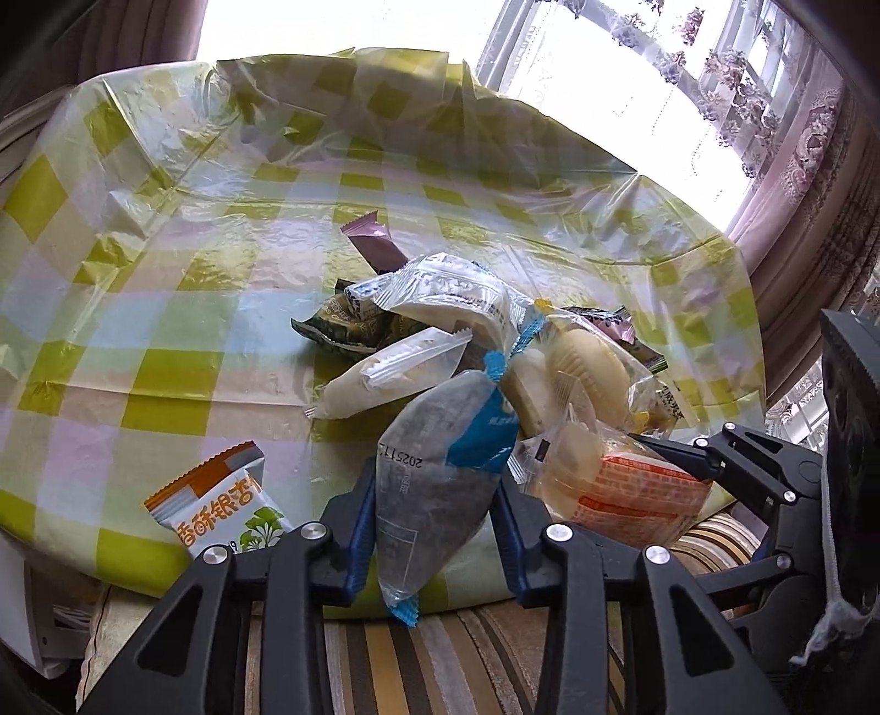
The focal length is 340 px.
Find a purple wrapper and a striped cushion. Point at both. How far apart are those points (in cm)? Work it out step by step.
Purple wrapper: at (374, 245), depth ≈ 21.3 cm
Striped cushion: at (385, 660), depth ≈ 9.6 cm
Gap in the image plane ≈ 19.9 cm
Depth gap = 21.3 - 9.6 = 11.7 cm
Straight-line distance = √(gap in the image plane² + depth gap²) = √(19.9² + 11.7²) = 23.1 cm
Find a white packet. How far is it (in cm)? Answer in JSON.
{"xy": [451, 297], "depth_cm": 16.8}
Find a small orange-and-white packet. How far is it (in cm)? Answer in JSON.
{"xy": [220, 506], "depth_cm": 10.1}
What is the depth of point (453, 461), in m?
0.094
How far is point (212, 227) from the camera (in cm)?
23.5
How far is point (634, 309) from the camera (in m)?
0.372
